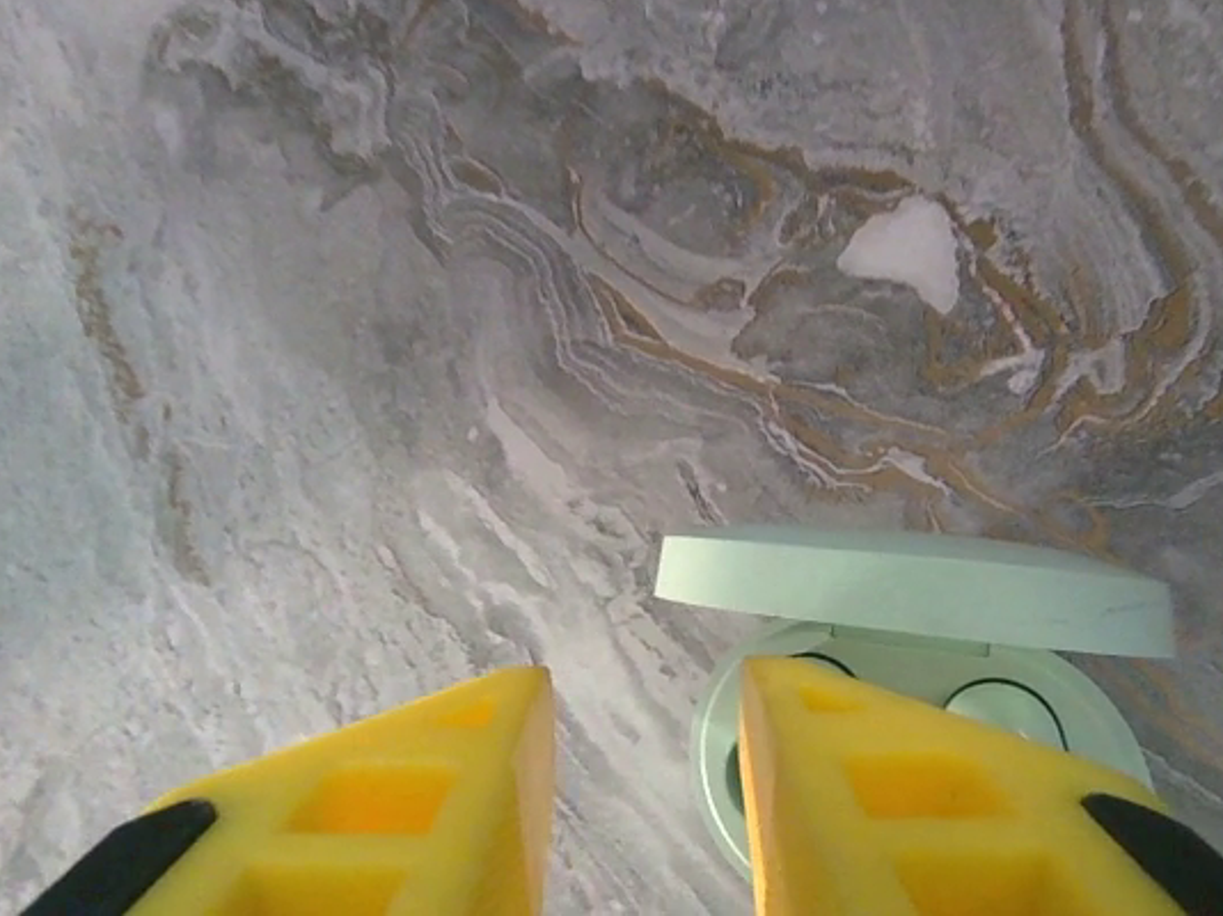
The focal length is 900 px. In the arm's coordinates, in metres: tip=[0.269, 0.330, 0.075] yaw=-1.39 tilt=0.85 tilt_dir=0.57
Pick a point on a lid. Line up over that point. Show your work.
Lid: at (933, 585)
Going straight down, the gripper lands at: (791, 692)
Gap right in the image ≈ 0.030 m
Gap up in the image ≈ 0.012 m
Image right, in the arm's axes = (cos(yaw), sin(yaw)) = (cos(-1.39), sin(-1.39)) = (0.180, -0.984)
Image up, in the arm's axes = (-sin(yaw), cos(yaw)) = (0.984, 0.180)
Move = gap right · image right + gap up · image up = 0.030 · (0.180, -0.984) + 0.012 · (0.984, 0.180) = (0.017, -0.027) m
New position = tip + move = (0.269, 0.330) + (0.017, -0.027) = (0.286, 0.303) m
Distance to move = √(0.017² + (-0.027)²) = 0.032 m
Lined up to begin with (within 0.02 m)? 0.032 ≥ 0.02, so no
